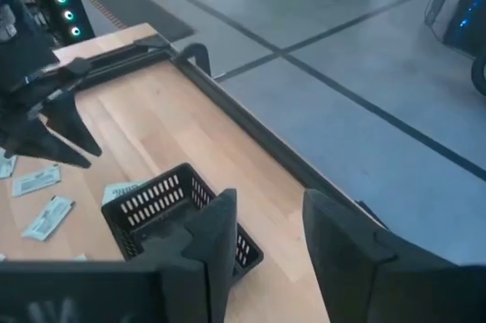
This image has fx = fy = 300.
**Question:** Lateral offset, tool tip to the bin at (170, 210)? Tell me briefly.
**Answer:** Estimate: 4.0 inches to the left.

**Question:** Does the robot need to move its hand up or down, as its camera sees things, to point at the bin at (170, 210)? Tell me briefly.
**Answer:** Go down to aim at the bin at (170, 210).

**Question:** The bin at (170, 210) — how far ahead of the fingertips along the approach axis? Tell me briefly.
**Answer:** Looks like 9.4 inches.

